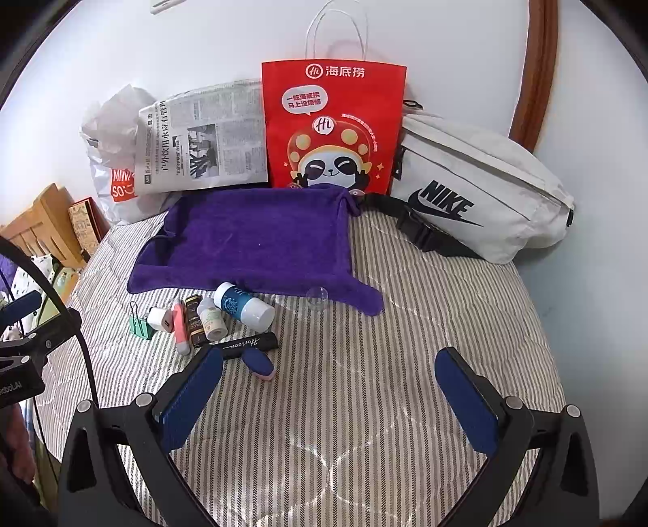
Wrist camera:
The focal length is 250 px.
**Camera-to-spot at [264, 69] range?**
28.1cm

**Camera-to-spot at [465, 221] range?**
36.0cm

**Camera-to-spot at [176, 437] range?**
5.8cm

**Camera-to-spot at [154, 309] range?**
27.3cm

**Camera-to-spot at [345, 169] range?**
41.8cm

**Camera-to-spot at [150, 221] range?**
44.4cm

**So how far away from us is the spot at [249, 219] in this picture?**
42.3cm

